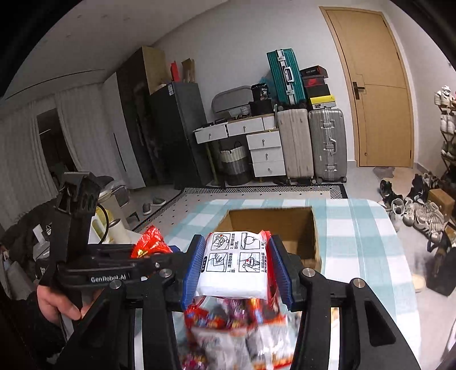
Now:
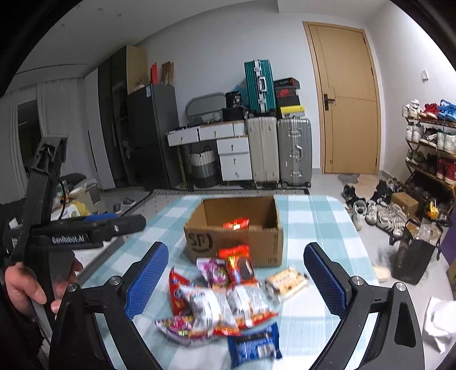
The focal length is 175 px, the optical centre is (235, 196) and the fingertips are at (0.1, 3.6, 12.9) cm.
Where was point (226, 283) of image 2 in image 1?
[247, 321]
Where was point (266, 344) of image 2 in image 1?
out of view
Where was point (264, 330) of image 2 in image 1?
out of view
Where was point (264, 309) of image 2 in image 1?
[289, 354]
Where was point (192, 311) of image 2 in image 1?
[205, 355]
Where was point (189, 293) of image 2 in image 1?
[202, 338]
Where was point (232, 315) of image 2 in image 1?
[251, 362]
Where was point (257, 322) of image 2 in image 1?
[278, 365]
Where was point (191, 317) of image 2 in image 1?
[204, 359]
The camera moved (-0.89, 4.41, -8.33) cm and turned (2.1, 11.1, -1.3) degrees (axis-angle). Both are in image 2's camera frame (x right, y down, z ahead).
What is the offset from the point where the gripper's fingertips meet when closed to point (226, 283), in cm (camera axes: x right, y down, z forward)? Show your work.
Same point in image 1: (247, 321)
Lens distortion: too large to triangulate
Estimated depth ≈ 32.2 cm
Right of the camera ≈ -1.9 cm
Down from the camera ≈ 17.4 cm
From the fingertips = (right, down, depth) - fingertips = (-1.9, 17.4, 32.2) - (0.1, 3.6, 12.9) = (-2.0, 13.8, 19.3) cm
If I closed now, would that point be between the fingertips? no
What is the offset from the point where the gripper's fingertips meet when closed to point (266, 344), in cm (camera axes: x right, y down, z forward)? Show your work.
Same point in image 1: out of view, so can't triangulate
Estimated depth ≈ 19.2 cm
Right of the camera ≈ 4.6 cm
Down from the camera ≈ 22.5 cm
From the fingertips = (right, down, depth) - fingertips = (4.6, 22.5, 19.2) - (0.1, 3.6, 12.9) = (4.5, 18.9, 6.3) cm
If I closed now, would that point be between the fingertips? no
